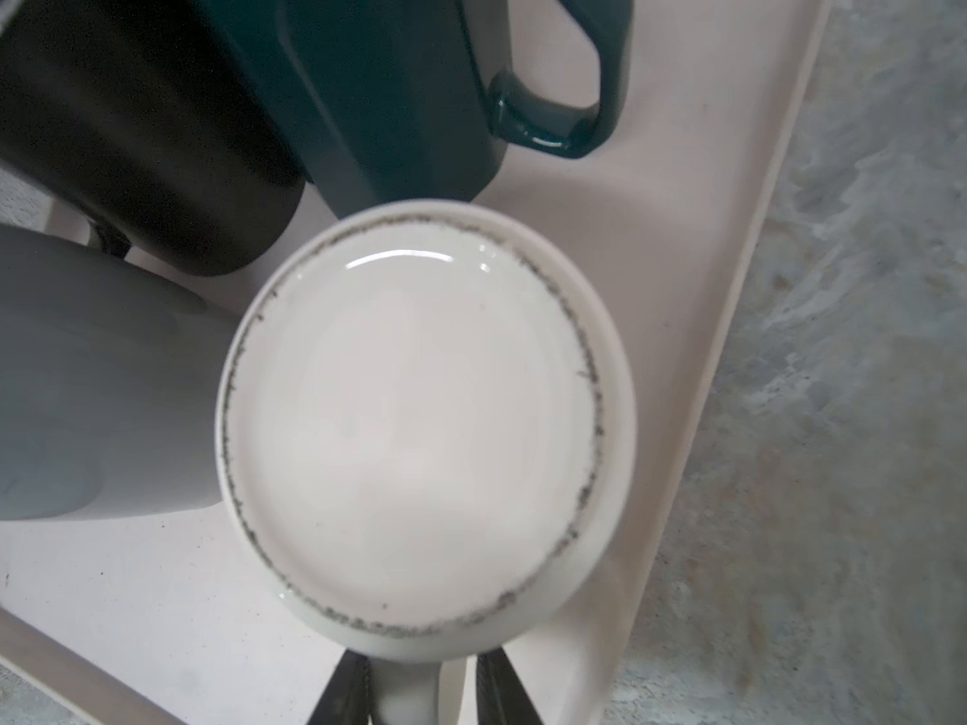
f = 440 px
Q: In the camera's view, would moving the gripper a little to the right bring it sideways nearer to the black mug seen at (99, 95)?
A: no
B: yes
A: A: no
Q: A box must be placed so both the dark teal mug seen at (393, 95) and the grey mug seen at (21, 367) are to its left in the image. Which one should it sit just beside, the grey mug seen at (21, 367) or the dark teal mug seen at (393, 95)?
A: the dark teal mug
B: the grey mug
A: A: the dark teal mug
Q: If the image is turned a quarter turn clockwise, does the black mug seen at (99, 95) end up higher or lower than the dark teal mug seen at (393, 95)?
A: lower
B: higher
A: B: higher
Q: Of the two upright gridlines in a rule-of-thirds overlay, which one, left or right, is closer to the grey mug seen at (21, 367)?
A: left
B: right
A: A: left
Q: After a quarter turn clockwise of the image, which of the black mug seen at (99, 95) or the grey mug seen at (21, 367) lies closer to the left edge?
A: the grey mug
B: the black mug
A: A: the grey mug
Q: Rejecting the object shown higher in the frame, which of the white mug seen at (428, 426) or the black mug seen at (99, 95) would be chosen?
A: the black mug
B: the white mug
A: B: the white mug
